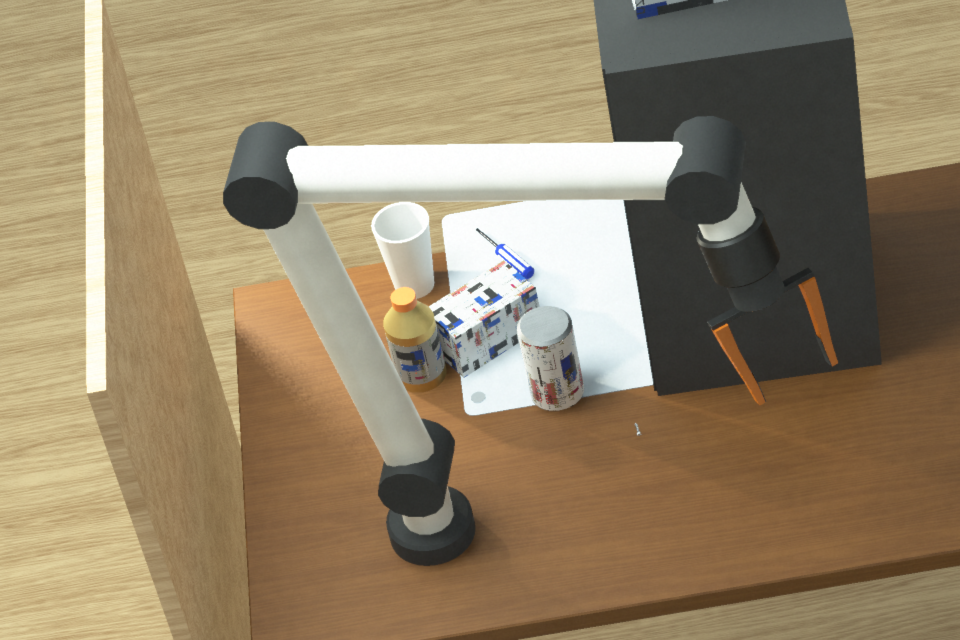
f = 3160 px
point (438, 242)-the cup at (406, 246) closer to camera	the cup at (406, 246)
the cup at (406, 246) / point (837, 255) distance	1.8 ft
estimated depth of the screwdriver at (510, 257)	13.0 ft
